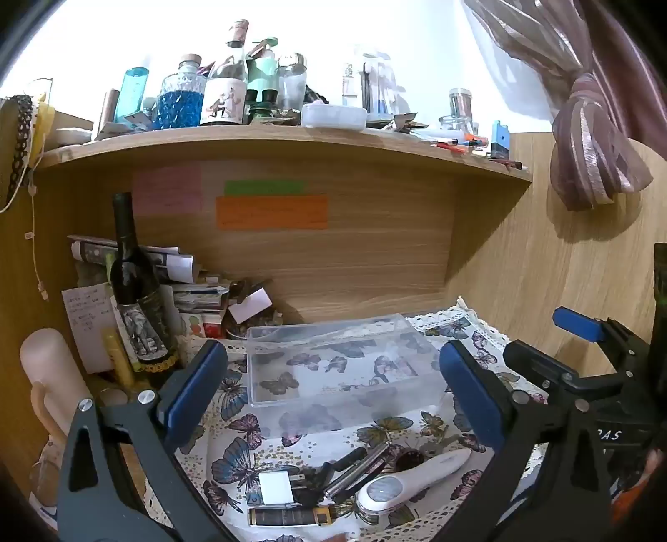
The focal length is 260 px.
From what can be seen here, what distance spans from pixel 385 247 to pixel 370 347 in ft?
0.699

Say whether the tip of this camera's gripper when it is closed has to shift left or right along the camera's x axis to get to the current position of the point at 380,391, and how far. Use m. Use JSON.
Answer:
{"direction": "right", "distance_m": 0.054}

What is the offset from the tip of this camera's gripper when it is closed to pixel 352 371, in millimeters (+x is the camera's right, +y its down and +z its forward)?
(32, 131, 263)

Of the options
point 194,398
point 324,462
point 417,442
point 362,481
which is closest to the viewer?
point 194,398

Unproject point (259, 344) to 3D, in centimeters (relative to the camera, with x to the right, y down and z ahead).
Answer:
(-12.0, 12.2, 39.5)

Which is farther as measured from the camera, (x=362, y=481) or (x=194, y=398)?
(x=362, y=481)

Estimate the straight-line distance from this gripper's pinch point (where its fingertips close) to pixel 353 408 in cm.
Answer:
18.8

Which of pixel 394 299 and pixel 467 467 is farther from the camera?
pixel 394 299

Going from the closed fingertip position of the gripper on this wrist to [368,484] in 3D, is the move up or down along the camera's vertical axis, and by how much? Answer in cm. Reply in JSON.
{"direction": "down", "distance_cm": 17.1}

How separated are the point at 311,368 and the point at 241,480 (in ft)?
0.730

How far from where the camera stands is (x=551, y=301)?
316 millimetres

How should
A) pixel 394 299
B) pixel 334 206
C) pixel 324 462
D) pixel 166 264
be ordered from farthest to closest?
pixel 394 299 → pixel 334 206 → pixel 166 264 → pixel 324 462

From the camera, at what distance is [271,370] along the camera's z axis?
1.248ft

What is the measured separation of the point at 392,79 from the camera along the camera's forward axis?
39.1 cm

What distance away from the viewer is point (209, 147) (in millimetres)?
248

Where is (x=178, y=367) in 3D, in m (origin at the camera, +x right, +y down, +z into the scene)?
(-0.232, 0.147, 0.311)

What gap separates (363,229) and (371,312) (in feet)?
0.644

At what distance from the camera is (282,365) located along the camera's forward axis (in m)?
0.393

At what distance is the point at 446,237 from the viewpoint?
1.881 feet

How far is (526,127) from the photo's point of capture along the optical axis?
350mm

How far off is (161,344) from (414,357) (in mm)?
385

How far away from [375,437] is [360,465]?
54 millimetres

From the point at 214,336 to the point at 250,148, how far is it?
11.35 inches

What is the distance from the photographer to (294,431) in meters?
0.260

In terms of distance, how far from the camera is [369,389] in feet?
0.858

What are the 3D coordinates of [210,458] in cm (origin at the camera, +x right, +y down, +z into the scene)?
(-13.9, 21.5, 20.7)

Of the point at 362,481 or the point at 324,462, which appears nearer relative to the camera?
the point at 362,481
